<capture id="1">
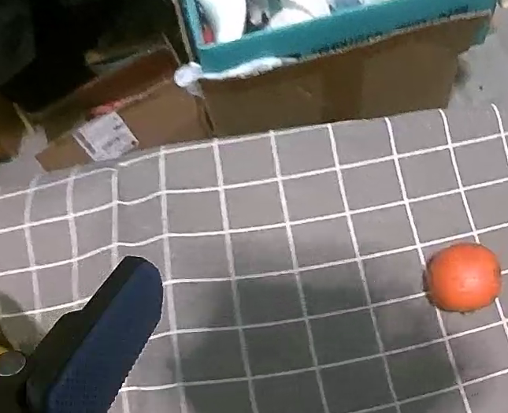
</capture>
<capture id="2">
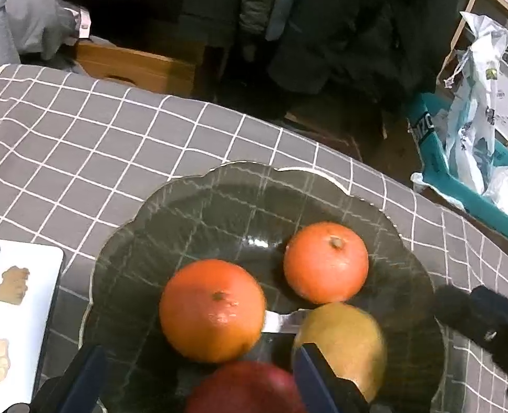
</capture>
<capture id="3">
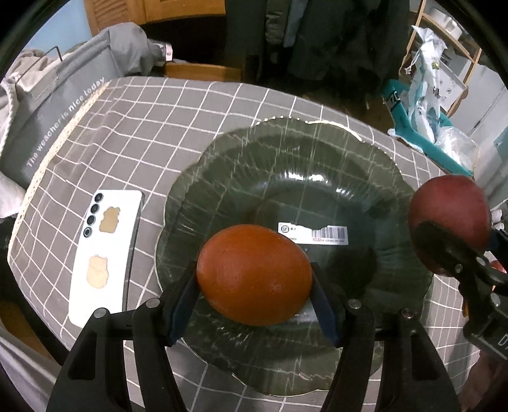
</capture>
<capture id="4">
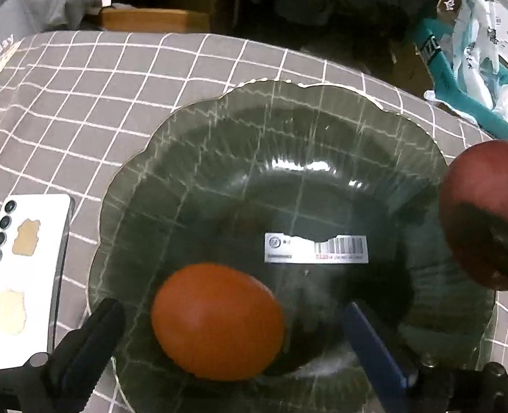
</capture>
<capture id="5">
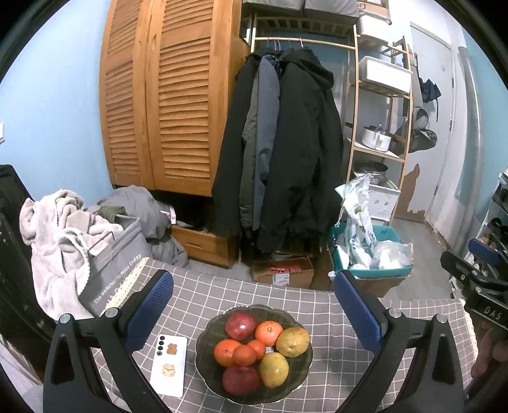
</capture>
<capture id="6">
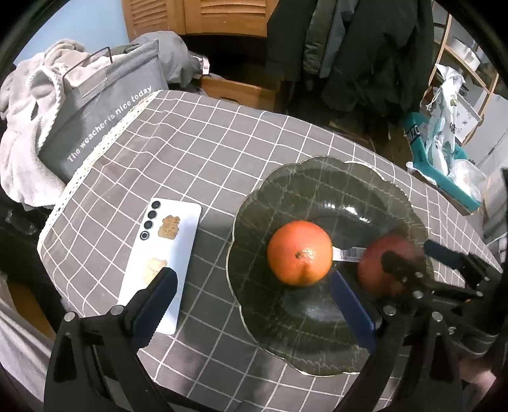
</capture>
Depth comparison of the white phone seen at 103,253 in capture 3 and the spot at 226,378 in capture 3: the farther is the white phone seen at 103,253 in capture 3.
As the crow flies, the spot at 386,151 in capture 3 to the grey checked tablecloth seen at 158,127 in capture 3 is 31.6 cm.
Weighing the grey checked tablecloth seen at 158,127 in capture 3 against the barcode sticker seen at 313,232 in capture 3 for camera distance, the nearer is the barcode sticker.
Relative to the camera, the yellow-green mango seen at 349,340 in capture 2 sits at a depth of 17.1 cm.
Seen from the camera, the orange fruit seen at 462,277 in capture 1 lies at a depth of 25.5 cm.
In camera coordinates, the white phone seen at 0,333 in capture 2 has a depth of 15.1 cm.
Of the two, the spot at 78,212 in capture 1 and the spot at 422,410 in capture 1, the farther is the spot at 78,212 in capture 1.
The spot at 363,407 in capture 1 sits 26.6 cm from the camera.
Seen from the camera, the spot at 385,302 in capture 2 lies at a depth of 23.7 cm.
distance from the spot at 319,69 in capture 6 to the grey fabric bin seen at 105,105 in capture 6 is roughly 50.2 cm
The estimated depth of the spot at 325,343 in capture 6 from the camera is 17.1 cm.
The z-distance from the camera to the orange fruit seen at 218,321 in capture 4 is 10.9 cm.
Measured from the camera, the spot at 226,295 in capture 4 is 11.6 cm away.
